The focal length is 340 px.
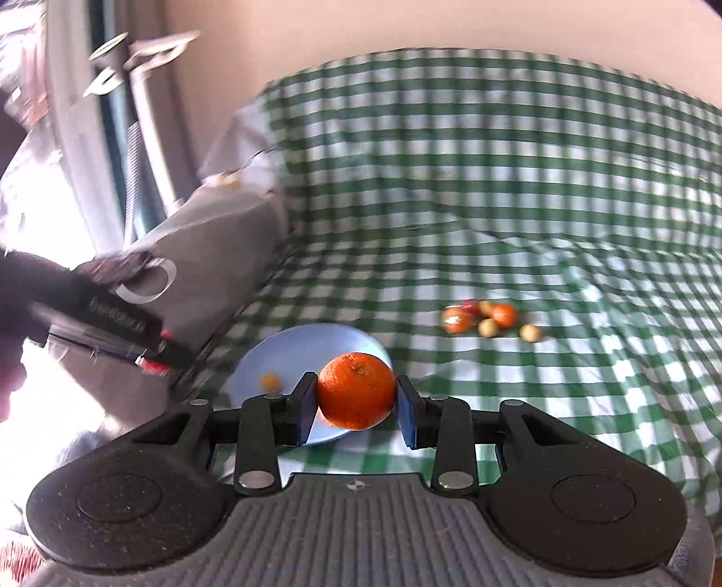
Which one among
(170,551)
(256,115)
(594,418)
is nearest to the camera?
(170,551)

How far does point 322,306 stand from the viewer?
555 mm

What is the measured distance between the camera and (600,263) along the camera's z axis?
53.9 centimetres

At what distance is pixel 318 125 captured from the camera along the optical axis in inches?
26.96

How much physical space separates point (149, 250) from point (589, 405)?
61.9 centimetres

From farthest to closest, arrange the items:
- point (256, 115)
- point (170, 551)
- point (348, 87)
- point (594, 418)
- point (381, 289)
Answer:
point (256, 115)
point (348, 87)
point (381, 289)
point (594, 418)
point (170, 551)

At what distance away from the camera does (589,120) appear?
52.7 centimetres

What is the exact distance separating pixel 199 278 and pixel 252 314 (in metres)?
0.12

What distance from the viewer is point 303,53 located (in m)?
0.74

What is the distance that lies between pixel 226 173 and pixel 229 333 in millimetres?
439

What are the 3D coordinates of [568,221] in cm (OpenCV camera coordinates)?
(46.3, -18.0, 62.3)

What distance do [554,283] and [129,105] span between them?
104.9 centimetres

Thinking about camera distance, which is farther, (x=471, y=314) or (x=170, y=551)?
(x=471, y=314)

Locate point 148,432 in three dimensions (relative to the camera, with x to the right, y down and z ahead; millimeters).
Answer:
(-54, 33, 70)

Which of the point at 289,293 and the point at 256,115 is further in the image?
the point at 256,115

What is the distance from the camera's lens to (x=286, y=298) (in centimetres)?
58.5

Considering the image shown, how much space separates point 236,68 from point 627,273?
3.796 feet

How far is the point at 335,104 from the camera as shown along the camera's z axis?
65.9cm

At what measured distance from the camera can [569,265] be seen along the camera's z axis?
21.20 inches

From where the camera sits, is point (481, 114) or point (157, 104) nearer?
point (481, 114)

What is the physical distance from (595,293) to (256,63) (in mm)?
1035

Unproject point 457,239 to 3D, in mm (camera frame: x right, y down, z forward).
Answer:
(201, -127, 653)

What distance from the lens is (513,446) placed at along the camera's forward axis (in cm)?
7.0
